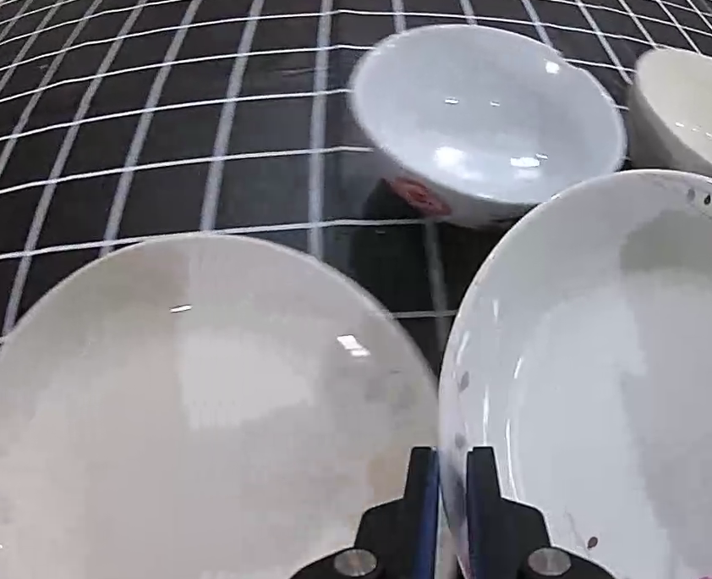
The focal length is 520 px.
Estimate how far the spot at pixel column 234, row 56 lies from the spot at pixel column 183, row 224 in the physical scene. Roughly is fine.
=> 14 cm
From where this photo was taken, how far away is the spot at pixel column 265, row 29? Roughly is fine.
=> 32 cm
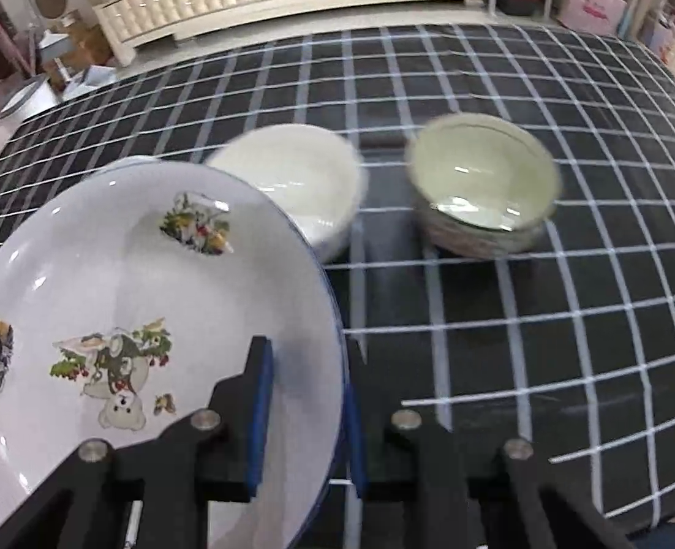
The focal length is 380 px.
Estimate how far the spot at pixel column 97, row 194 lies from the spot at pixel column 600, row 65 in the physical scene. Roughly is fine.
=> 58 cm
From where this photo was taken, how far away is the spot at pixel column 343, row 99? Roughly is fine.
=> 35 cm
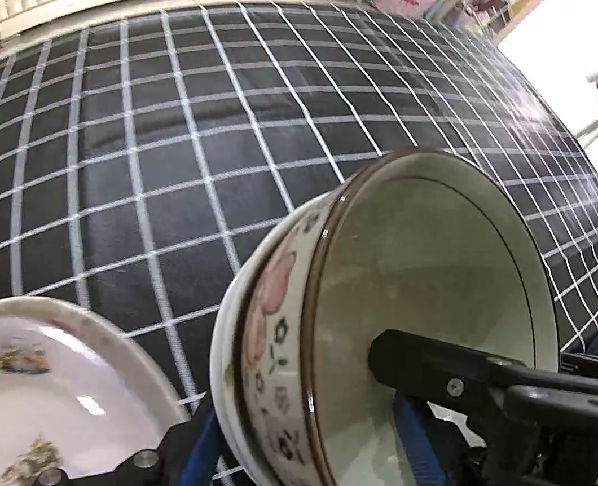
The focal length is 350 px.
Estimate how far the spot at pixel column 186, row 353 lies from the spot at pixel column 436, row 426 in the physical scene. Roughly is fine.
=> 15 cm
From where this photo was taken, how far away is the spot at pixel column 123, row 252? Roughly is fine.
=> 21 cm
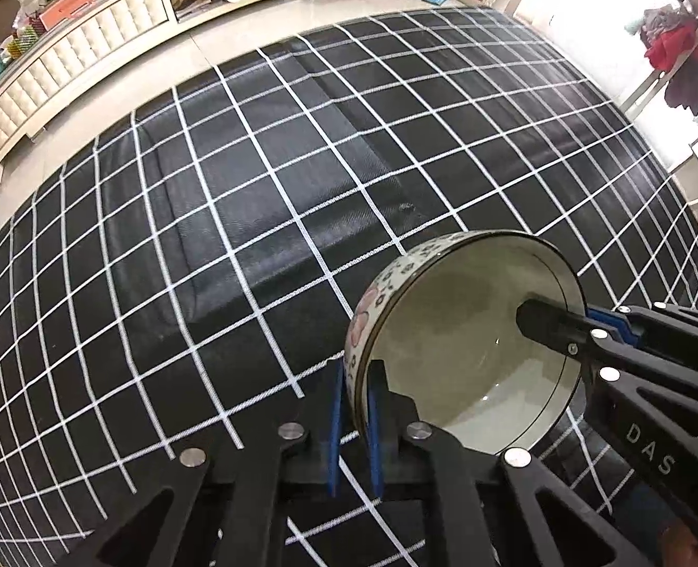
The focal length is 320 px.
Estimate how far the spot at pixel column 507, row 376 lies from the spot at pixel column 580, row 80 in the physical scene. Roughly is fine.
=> 46 cm
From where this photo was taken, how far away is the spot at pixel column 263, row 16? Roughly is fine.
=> 98 cm
